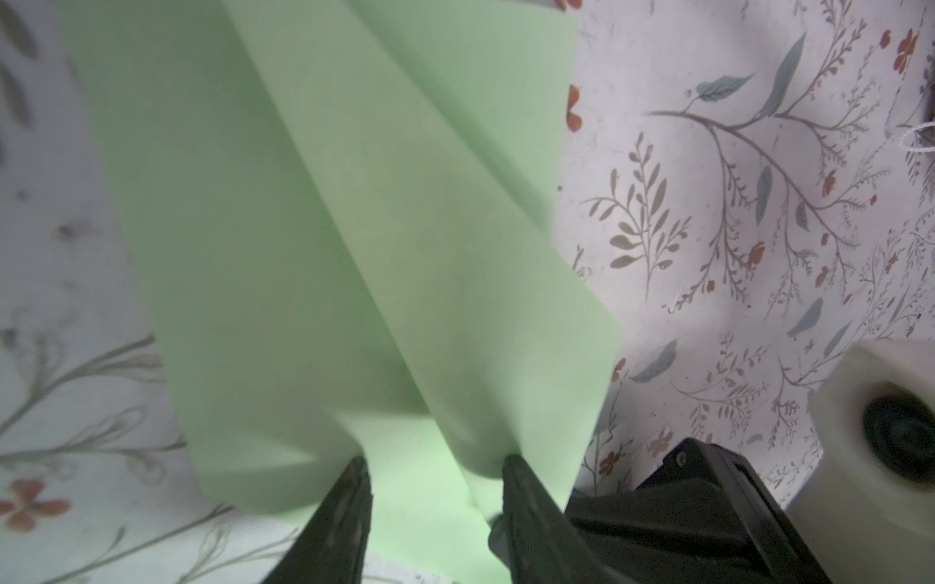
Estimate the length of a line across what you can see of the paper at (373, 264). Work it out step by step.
Real size: about 9.7 cm
Endpoints: (155, 330), (547, 213)
Apparent size = sqrt((547 - 155)^2 + (330 - 213)^2) = 409 px
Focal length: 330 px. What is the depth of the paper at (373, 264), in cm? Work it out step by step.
Distance from the camera = focal length * real size / apparent size = 330 * 9.7 / 409 = 7.8 cm
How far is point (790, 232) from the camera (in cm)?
15.4
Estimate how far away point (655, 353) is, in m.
0.14
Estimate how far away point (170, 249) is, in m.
0.06
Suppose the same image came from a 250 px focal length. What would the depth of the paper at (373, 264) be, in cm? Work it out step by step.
Distance from the camera = focal length * real size / apparent size = 250 * 9.7 / 409 = 5.9 cm
